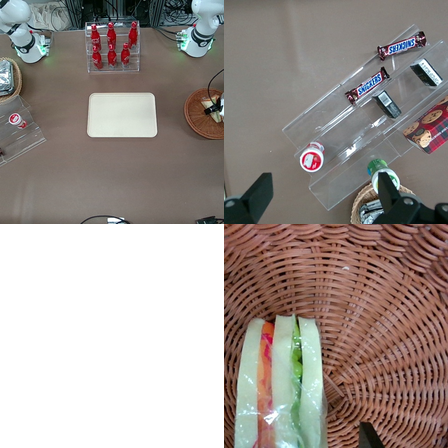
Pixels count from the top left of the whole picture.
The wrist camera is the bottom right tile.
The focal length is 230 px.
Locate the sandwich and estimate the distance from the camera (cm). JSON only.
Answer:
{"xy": [282, 408], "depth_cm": 12.2}

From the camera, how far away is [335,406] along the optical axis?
0.183 meters

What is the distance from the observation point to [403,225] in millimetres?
140

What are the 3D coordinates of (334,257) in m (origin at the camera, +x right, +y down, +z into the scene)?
(-0.001, -0.053, 0.161)

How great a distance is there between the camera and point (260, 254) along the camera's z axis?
161mm

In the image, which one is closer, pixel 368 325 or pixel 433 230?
pixel 433 230

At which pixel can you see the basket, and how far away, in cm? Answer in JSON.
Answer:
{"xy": [404, 323], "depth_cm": 17.1}

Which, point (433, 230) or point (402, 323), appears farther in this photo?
point (402, 323)

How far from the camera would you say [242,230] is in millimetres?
142

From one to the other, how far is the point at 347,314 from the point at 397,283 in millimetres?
39

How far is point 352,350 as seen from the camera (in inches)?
6.88

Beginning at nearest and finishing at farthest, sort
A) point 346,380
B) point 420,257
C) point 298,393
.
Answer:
point 298,393 < point 420,257 < point 346,380

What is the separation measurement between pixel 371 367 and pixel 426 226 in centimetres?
9.3

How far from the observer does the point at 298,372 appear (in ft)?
0.443

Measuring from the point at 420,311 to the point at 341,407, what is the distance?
0.093m

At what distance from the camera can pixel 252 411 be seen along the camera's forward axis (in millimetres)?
121

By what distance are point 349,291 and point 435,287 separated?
0.190ft

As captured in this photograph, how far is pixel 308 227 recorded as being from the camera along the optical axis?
150mm

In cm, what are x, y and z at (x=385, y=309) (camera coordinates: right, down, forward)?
(3.4, -1.8, 17.0)
